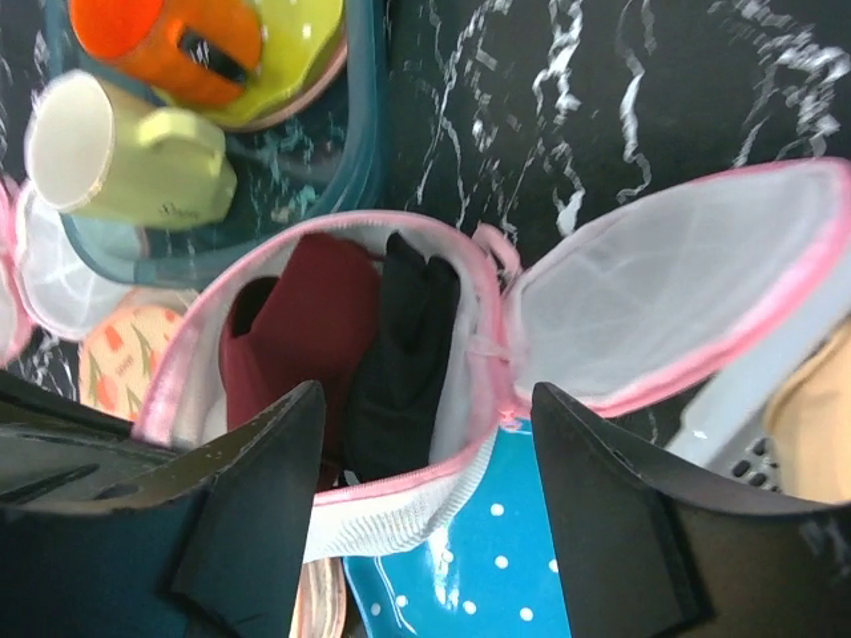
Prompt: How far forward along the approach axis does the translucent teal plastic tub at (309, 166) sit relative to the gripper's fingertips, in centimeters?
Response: ~25.7 cm

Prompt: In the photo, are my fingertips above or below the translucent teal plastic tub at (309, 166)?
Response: Below

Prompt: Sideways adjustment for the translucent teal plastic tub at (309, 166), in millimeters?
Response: Left 87 mm

